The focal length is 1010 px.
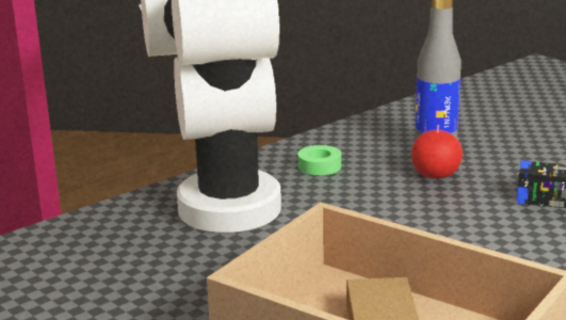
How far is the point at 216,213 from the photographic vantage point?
1219mm

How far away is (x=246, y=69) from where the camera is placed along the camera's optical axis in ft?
3.85

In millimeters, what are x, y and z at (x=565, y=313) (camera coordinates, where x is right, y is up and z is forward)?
(274, -148, 968)

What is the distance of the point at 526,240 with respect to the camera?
119.7 centimetres

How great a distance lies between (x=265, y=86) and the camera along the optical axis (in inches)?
46.68

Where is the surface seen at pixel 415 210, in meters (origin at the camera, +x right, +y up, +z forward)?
(0.167, -0.064, 1.278)

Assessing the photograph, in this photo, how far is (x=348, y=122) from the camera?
5.135 ft

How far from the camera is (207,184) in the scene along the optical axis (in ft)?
4.07

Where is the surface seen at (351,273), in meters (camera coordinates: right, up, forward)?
(0.076, -0.127, 1.129)

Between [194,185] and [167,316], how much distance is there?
25.3 cm

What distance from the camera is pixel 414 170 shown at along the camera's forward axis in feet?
4.57

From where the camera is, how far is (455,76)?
4.521 ft

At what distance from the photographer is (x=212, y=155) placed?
4.004 ft
